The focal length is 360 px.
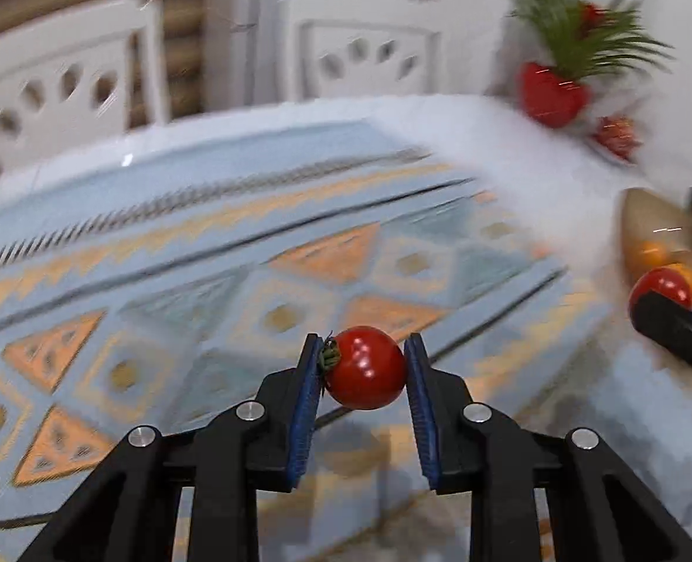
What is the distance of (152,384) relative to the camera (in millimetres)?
170

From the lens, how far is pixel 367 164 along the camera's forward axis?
13.30 inches

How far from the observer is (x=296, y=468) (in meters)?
0.073

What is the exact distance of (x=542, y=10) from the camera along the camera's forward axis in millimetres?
455

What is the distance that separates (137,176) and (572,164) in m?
0.619

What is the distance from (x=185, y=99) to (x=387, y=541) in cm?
173.0

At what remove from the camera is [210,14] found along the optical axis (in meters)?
0.978

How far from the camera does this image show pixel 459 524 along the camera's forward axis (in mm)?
144

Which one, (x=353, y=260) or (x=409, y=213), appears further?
(x=409, y=213)

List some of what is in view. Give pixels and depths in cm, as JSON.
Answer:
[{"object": "patterned cloth", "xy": [139, 290], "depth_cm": 20.4}, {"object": "counter", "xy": [508, 139], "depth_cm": 50.1}, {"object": "red tomato", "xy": [364, 366], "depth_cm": 10.8}]

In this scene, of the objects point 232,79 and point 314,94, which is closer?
point 314,94

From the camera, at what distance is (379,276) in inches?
9.59

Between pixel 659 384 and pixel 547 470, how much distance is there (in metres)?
0.253

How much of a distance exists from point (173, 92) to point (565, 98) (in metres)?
1.521

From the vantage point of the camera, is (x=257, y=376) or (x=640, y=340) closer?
(x=257, y=376)

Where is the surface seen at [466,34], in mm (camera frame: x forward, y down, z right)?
(625, -534, 259)

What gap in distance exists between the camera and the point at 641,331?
110 millimetres

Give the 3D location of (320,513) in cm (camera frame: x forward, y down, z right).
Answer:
(14.4, 10.8, -1.3)
